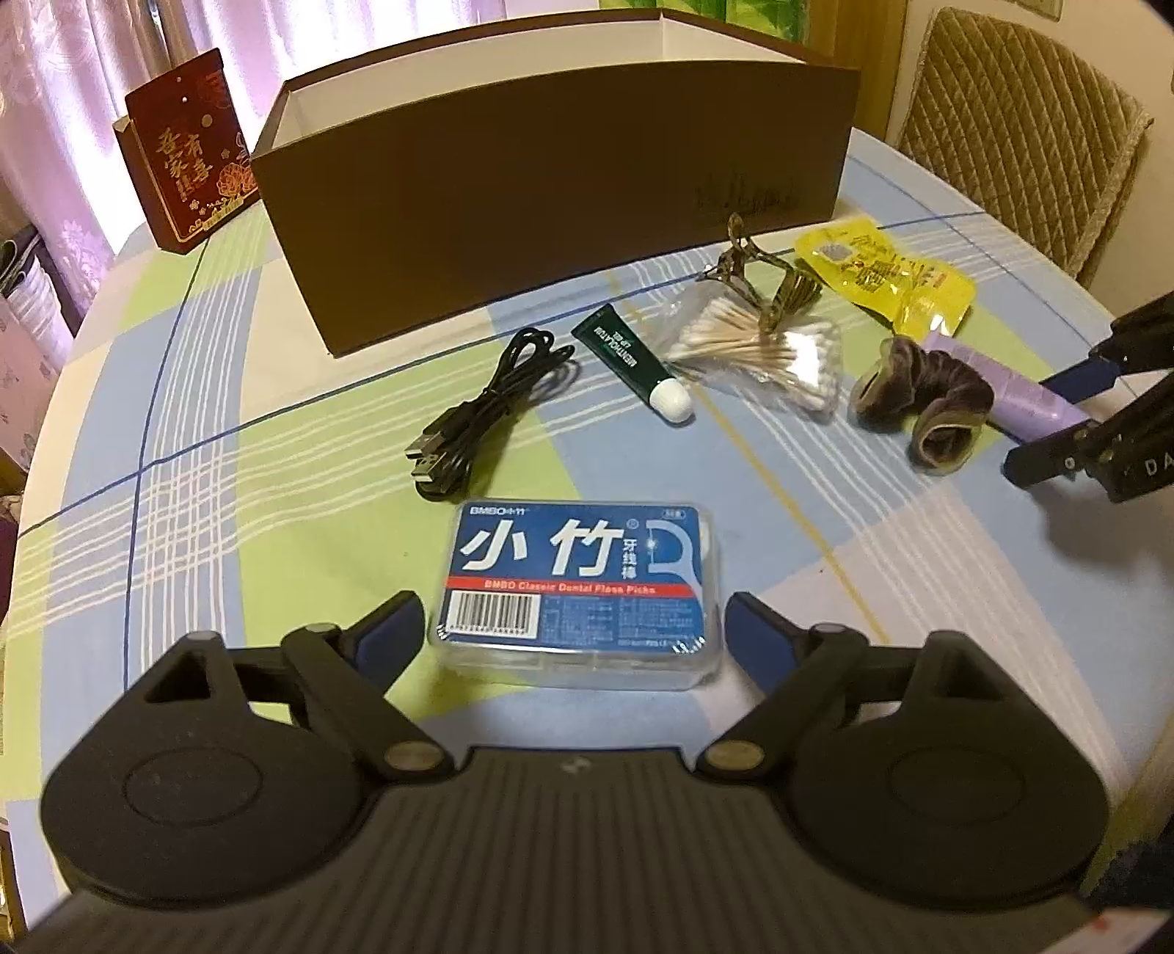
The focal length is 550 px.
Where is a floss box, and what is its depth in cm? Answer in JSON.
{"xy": [580, 588], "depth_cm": 15.0}
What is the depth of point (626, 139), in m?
0.239
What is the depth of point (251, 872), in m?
0.035
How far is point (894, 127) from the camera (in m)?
0.800
